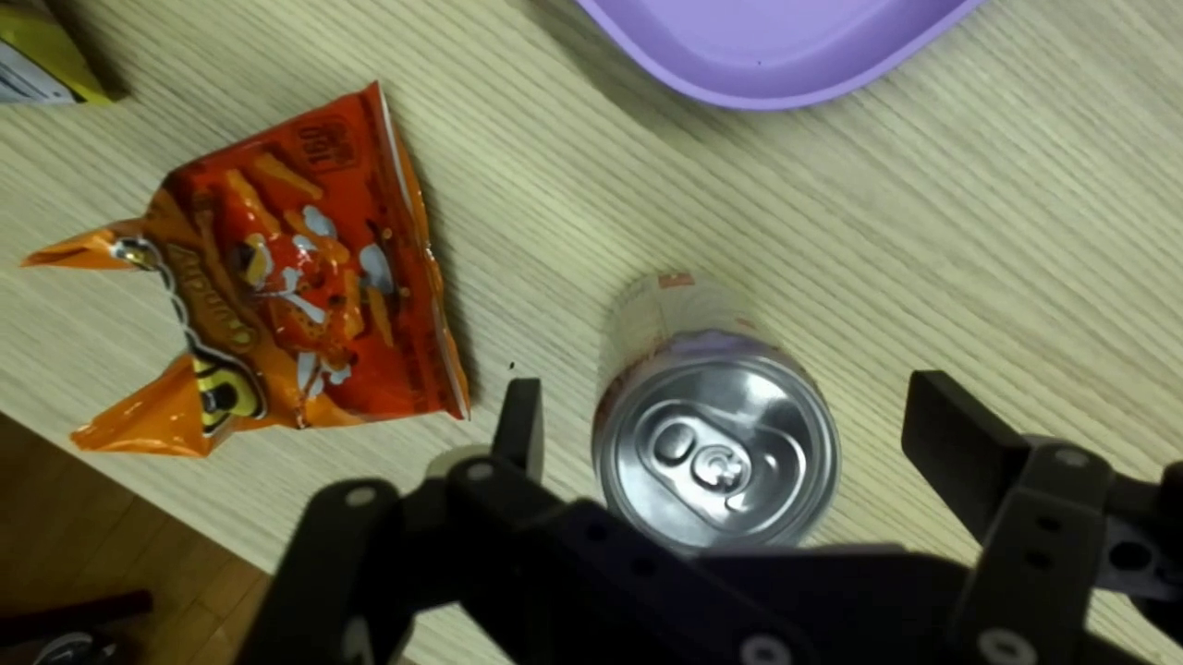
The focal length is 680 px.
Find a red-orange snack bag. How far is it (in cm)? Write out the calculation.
Location: (306, 286)
Edges: (201, 157), (279, 426)
Apparent size = sqrt((279 - 201)**2 + (426 - 157)**2) = 280 px
True size ~ 8.2 cm
Depth = focal length * true size / apparent size = 680 * 8.2 / 280 = 19.9 cm
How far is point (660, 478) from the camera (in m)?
0.158
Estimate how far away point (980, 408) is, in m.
0.137
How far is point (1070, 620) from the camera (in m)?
0.075
